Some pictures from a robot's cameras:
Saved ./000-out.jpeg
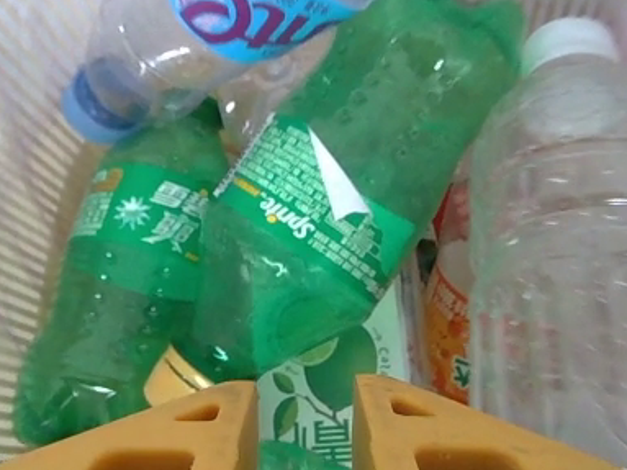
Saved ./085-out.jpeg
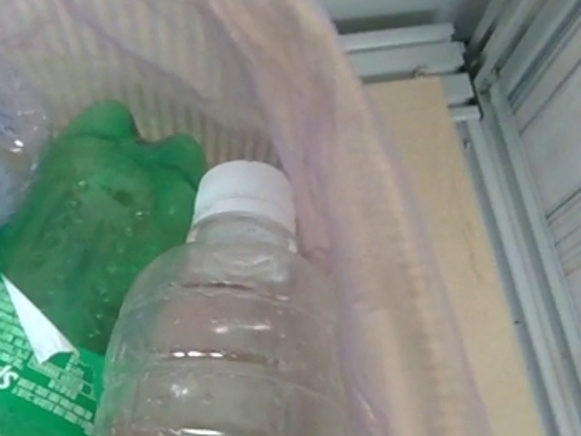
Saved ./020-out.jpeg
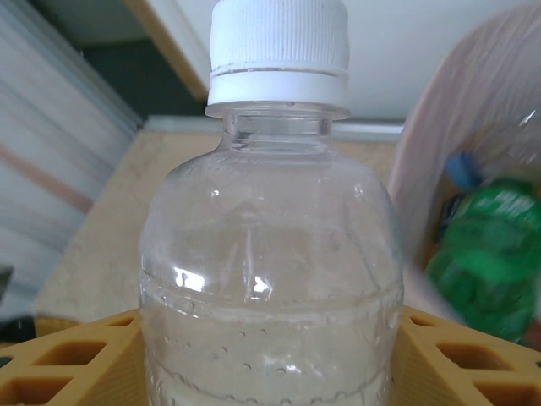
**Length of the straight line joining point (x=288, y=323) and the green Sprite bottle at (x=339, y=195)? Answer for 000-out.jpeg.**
About 1.5 inches

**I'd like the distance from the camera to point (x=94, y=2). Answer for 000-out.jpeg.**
About 9.0 inches

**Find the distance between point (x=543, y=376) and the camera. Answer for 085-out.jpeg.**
About 17.7 inches

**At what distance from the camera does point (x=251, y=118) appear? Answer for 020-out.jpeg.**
About 3.0 inches

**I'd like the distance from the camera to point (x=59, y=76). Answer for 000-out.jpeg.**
About 9.5 inches

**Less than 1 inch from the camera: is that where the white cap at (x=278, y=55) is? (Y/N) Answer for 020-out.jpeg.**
N

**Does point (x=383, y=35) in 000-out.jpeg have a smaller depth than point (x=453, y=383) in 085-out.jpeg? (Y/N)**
N

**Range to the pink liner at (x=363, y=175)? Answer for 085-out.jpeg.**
About 5.7 inches

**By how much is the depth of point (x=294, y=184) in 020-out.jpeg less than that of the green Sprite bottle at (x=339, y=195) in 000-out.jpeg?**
4.3 inches

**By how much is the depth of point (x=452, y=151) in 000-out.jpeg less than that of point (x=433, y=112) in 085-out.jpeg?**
12.5 inches

